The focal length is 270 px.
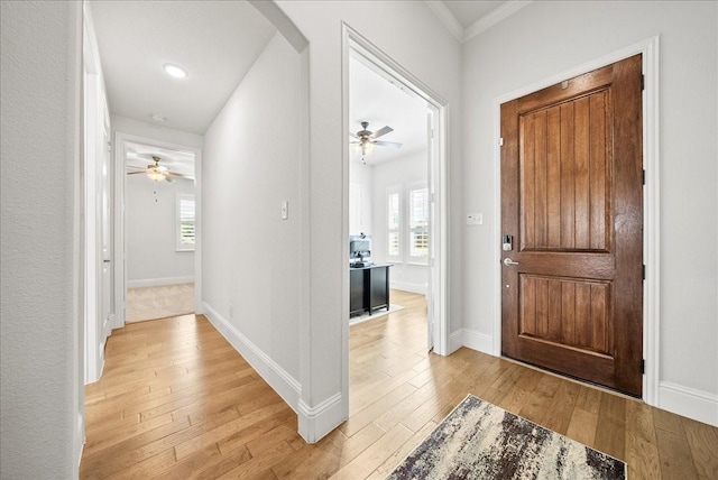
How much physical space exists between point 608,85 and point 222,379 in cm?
358

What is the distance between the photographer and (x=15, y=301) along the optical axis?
709mm

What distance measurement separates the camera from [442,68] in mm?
2455

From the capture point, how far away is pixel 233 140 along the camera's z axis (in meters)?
2.90

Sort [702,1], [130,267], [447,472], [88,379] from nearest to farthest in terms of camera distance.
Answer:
[447,472] → [702,1] → [88,379] → [130,267]

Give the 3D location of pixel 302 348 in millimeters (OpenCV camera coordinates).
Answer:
(-312, 596, 1496)

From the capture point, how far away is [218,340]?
9.87 feet

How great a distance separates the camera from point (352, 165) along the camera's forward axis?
6.22 metres

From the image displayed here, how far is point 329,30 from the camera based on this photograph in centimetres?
153

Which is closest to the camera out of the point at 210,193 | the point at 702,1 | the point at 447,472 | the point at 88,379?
the point at 447,472

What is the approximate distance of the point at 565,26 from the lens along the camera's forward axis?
6.93 ft

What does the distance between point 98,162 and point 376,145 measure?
3647 millimetres

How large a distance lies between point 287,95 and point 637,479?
279cm

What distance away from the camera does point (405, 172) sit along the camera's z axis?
593 cm

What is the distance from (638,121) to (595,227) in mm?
718

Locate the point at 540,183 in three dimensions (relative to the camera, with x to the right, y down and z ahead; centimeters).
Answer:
(147, -46, 221)

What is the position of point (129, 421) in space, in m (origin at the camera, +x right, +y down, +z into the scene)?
(-1.39, 1.09, 1.64)

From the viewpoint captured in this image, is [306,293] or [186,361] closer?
[306,293]

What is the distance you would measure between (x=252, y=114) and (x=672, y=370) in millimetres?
3591

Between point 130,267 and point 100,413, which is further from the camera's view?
point 130,267

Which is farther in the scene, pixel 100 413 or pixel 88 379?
pixel 88 379

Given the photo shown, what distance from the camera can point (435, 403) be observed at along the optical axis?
1774 mm

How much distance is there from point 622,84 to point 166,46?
11.4ft
